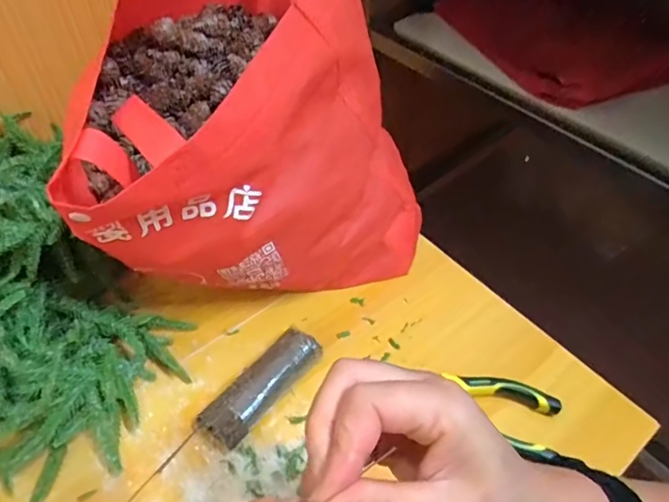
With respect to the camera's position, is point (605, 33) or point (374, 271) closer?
point (374, 271)

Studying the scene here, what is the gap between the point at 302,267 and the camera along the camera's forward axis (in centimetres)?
45.1

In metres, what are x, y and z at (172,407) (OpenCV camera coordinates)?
(-0.134, 0.130, 0.425)

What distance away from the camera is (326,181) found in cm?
42.2

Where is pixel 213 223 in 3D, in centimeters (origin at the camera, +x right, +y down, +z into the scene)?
(-8.5, -1.9, 36.3)

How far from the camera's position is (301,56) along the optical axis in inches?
14.51

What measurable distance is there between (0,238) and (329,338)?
276mm

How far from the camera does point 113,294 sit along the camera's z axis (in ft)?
1.61

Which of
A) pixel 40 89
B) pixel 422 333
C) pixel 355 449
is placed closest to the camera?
pixel 355 449

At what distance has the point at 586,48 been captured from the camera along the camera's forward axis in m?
0.63

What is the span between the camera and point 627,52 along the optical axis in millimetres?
566

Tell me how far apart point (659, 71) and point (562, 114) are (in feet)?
0.34

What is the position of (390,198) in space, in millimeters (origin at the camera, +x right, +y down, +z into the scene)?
(54, -50, 493)

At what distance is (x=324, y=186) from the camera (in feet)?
1.38

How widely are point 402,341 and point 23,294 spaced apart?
1.061 feet

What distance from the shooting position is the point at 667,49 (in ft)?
1.66

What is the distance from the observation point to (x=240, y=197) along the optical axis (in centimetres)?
35.8

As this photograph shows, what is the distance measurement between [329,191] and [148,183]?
0.17 meters

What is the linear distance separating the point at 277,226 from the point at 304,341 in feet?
0.34

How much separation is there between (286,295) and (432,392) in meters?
0.31

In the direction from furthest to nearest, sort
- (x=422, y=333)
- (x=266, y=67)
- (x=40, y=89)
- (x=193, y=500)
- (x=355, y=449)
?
(x=40, y=89)
(x=422, y=333)
(x=193, y=500)
(x=266, y=67)
(x=355, y=449)

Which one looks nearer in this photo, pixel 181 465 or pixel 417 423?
pixel 417 423

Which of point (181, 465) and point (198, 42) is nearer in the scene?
point (181, 465)
